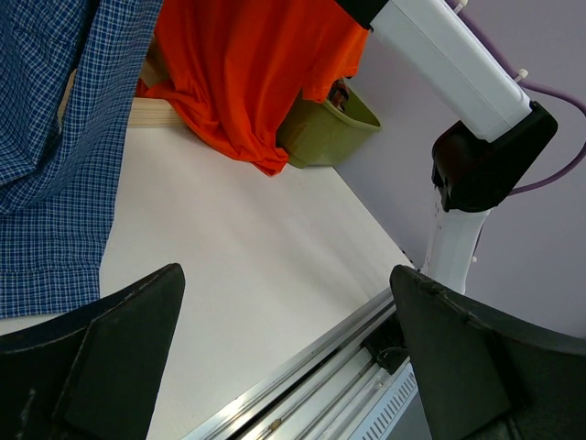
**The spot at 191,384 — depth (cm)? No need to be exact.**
Its depth is about 41 cm.

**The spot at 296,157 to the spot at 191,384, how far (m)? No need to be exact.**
Best guess: 0.56 m.

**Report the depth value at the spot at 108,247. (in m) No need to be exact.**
The depth is 0.45 m.

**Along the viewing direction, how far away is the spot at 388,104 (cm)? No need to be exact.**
Approximately 92 cm.

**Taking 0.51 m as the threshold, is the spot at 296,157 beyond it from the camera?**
Yes

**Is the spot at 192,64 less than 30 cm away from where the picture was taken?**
No

